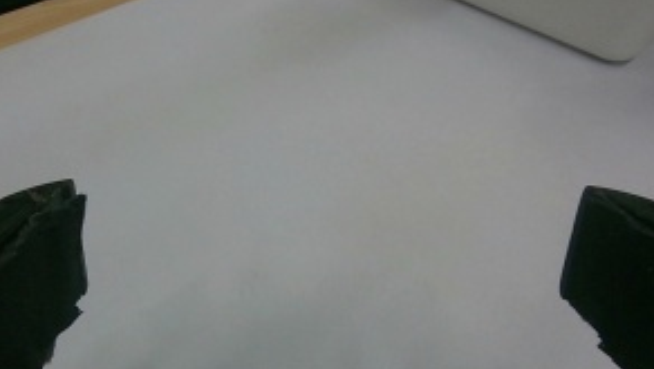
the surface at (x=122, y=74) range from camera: 33.2cm.
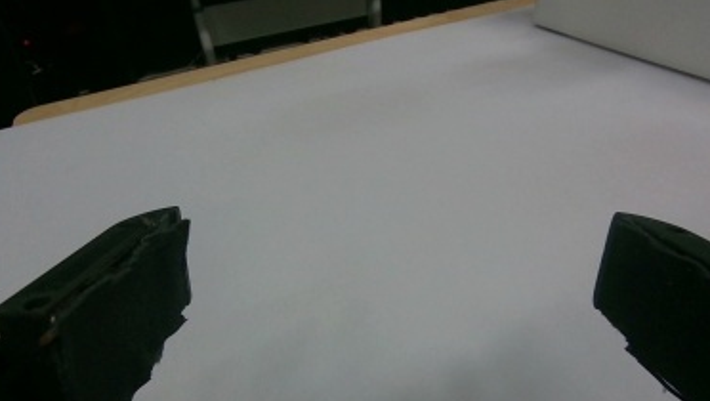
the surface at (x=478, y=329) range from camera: 19.2cm.
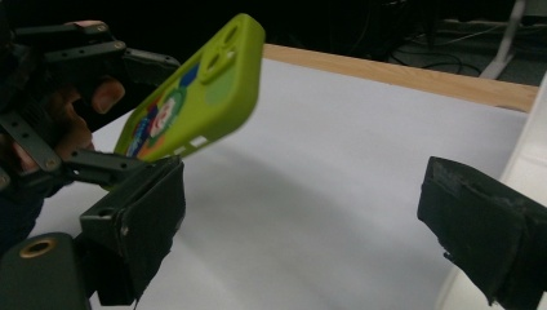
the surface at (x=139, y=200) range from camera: 6.6cm.
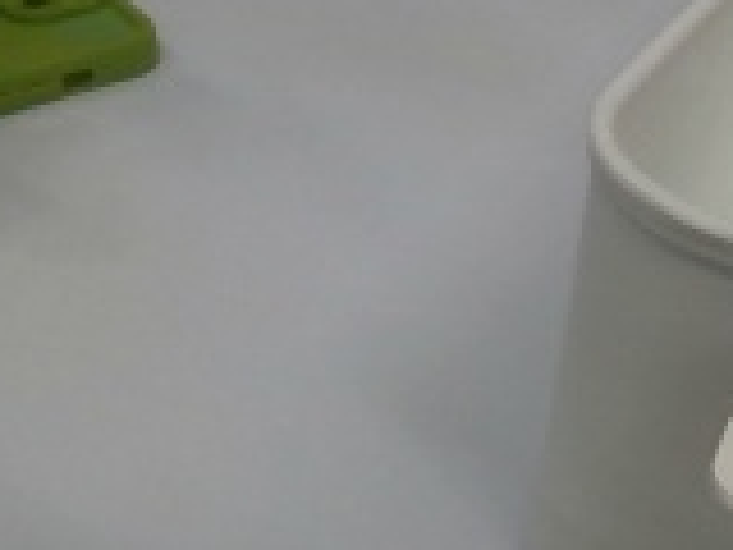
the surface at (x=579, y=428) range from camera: 14.7cm.
